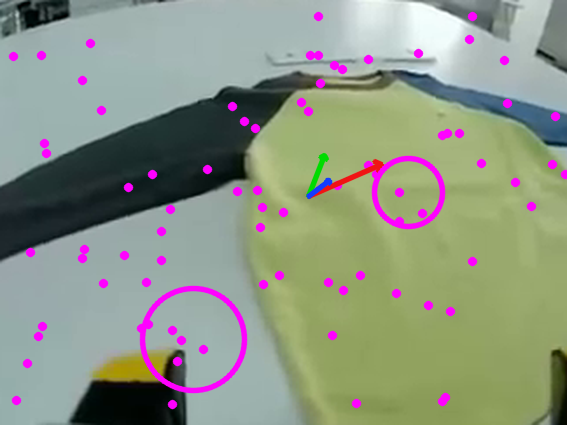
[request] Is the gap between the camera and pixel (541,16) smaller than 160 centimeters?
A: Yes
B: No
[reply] B
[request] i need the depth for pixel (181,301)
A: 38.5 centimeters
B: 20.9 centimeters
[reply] B
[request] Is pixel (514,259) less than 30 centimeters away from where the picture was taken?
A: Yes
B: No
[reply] A
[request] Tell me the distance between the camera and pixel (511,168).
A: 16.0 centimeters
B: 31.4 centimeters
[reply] B
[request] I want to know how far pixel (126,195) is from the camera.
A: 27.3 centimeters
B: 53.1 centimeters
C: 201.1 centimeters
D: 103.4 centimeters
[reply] A
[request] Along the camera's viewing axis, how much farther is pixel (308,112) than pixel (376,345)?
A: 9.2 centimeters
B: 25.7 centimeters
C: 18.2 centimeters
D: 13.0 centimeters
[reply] C
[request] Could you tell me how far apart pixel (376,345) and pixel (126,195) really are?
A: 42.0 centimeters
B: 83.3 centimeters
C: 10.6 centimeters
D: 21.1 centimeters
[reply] D
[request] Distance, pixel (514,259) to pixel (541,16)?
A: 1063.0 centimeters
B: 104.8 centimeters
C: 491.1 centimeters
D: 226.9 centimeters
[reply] C
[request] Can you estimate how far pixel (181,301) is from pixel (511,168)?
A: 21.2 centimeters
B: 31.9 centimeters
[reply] B
